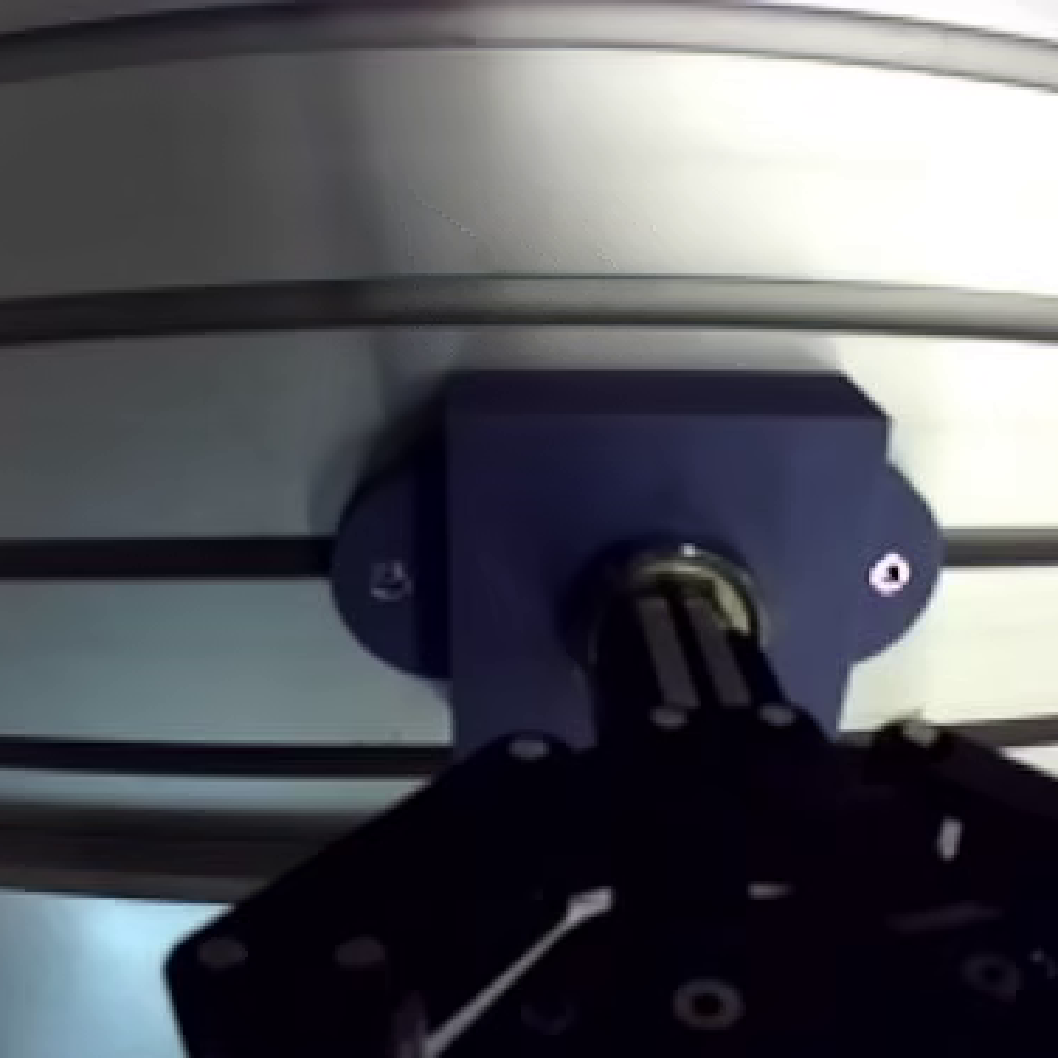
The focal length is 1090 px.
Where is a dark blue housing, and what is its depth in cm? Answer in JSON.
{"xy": [533, 491], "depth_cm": 17.8}
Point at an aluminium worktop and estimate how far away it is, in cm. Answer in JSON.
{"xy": [1, 423], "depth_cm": 19.5}
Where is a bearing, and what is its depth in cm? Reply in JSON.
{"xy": [687, 564], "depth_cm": 17.8}
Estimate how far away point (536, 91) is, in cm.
17.1
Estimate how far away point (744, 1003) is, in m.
0.081
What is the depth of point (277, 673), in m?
0.220
